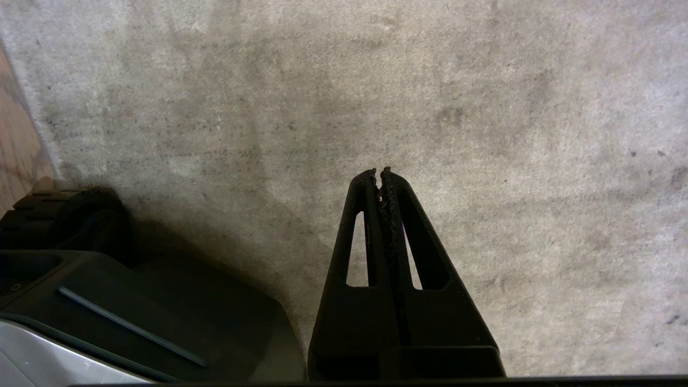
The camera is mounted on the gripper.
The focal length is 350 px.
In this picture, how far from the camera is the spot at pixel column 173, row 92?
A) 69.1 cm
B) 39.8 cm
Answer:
B
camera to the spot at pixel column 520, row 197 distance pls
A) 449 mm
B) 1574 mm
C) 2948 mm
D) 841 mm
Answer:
A
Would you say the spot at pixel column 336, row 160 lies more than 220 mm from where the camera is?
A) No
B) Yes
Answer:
B
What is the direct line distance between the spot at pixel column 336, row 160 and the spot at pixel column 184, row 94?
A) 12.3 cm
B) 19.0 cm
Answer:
B
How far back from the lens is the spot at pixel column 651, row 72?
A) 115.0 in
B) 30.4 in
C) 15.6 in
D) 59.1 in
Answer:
C
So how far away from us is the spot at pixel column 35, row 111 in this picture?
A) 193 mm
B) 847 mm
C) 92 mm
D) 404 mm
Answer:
D
